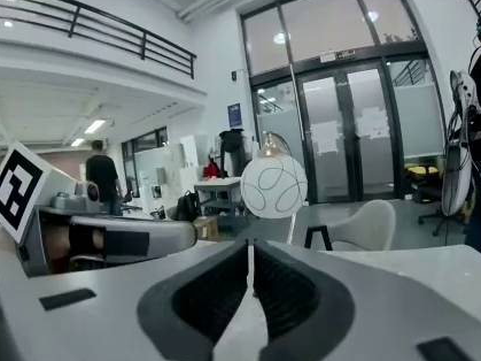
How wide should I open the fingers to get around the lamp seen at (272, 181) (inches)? 4.5
